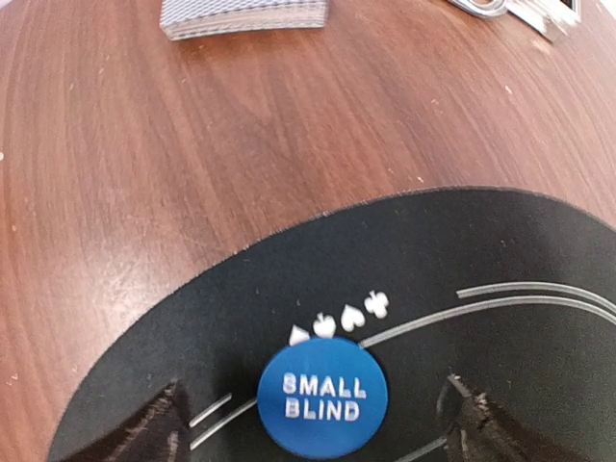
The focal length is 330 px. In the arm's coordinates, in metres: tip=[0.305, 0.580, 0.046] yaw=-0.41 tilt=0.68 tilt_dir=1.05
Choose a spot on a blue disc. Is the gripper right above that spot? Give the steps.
Blue disc: pixel (321, 395)
Spot straight below the gripper: (313, 390)
Gap right in the image ≈ 0.003 m
Gap up in the image ≈ -0.002 m
Image right, in the arm's axes = (cos(yaw), sin(yaw)) = (cos(-0.41), sin(-0.41)) = (0.917, -0.399)
Image up, in the arm's axes = (-sin(yaw), cos(yaw)) = (0.399, 0.917)
Move = gap right * image right + gap up * image up = 0.003 * (0.917, -0.399) + (-0.002) * (0.399, 0.917) = (0.002, -0.003) m
Goal = tip + move = (0.305, 0.580) + (0.002, -0.003) = (0.307, 0.577) m
Distance to move = sqrt(0.002^2 + (-0.003)^2) = 0.004 m
Lined up (within 0.02 m)? 0.004 < 0.02, so yes
